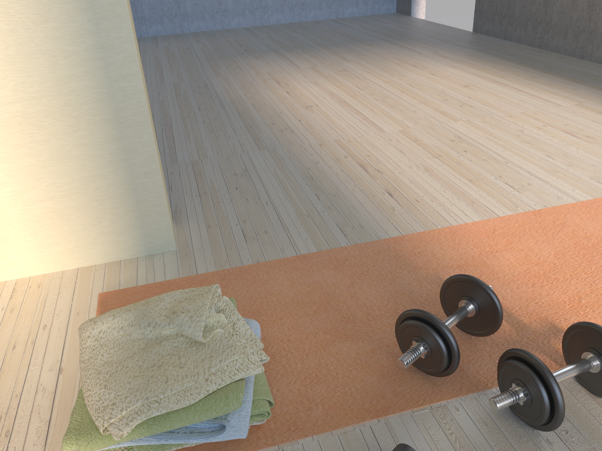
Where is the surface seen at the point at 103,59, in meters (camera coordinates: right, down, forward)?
(-0.57, -0.48, 1.50)

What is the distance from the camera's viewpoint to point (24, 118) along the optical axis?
152 cm

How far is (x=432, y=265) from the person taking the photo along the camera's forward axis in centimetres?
167

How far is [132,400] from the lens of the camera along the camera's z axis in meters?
1.02

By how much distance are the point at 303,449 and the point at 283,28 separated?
5923 mm

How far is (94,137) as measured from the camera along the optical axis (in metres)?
1.60

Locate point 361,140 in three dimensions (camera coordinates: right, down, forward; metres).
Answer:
(0.32, -0.44, 2.72)

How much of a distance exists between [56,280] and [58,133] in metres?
0.49

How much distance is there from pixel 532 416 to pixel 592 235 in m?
0.94

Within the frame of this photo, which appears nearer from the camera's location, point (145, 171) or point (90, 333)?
point (90, 333)

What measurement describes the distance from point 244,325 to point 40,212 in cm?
87

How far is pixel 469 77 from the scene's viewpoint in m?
3.73

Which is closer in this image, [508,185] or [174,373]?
[174,373]

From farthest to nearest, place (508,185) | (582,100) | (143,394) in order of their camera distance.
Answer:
(582,100)
(508,185)
(143,394)

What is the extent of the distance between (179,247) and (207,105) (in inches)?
72.9

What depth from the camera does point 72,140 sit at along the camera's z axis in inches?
62.3

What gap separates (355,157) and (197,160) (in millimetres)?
784

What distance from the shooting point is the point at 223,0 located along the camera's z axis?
636 cm

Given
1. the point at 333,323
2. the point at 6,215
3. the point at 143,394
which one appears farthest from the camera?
the point at 6,215

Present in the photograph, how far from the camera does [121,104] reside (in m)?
1.57

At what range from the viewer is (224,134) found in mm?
2925

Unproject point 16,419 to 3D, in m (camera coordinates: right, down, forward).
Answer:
(-0.66, 0.45, 1.21)

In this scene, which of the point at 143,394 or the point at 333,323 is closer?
the point at 143,394
